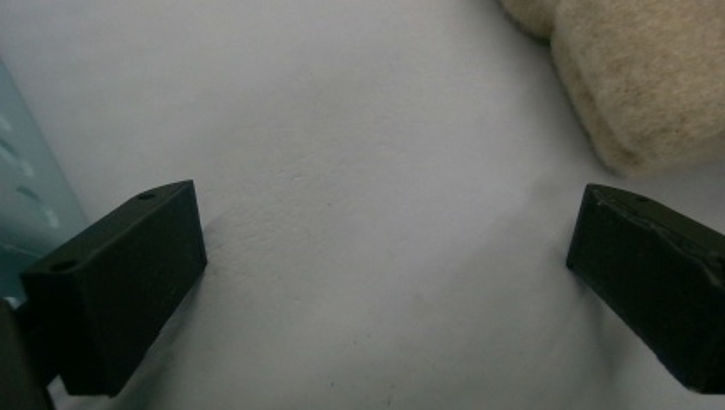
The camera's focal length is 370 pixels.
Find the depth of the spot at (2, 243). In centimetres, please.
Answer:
I'd say 6.2cm.
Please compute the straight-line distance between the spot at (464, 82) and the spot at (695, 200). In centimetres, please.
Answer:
Just about 7.4cm.
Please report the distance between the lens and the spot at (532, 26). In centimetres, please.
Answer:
Estimated at 12.4cm.
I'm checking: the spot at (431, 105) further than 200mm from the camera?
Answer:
No.
